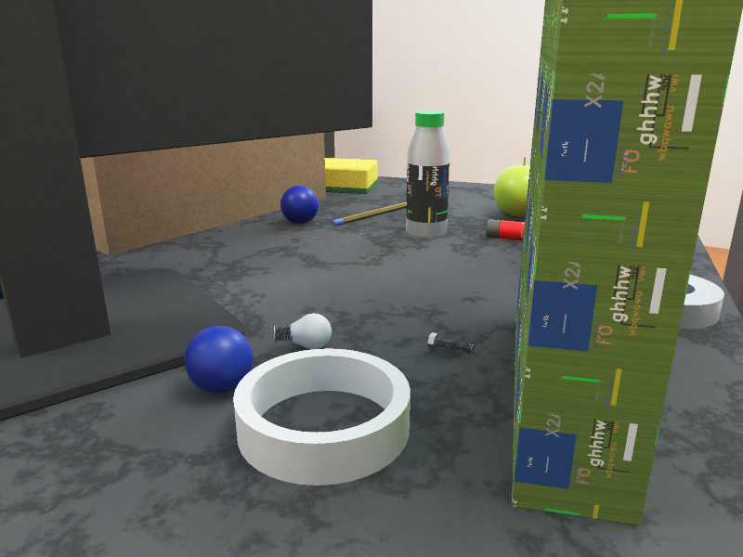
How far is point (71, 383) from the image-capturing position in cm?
36.6

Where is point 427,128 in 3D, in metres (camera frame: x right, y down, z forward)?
(0.057, -0.151, 0.629)

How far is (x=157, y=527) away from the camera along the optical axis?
273mm

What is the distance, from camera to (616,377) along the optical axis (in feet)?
0.821

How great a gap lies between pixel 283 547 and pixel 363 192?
0.616 meters

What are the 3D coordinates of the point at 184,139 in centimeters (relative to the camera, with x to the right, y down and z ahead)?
(-13.3, -9.8, 44.2)

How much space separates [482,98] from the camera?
3.105 meters

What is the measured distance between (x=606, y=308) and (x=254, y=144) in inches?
21.43

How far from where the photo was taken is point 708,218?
8.962 ft

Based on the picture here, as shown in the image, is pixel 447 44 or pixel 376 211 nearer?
pixel 376 211

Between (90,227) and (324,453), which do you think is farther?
(90,227)

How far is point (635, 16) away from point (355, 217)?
1.702 feet

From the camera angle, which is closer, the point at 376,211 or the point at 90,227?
the point at 90,227

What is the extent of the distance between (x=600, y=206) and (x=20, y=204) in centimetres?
32.4

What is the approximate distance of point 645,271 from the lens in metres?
0.232

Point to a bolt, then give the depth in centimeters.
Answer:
(448, 343), 42.0 centimeters

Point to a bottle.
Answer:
(427,176)

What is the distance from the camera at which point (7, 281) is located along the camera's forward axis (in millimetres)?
377

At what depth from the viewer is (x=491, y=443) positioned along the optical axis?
1.078 ft
